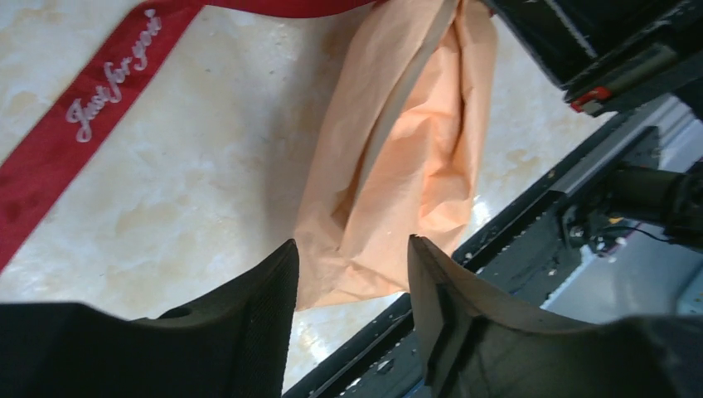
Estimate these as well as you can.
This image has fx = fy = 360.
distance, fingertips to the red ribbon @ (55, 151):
154 mm
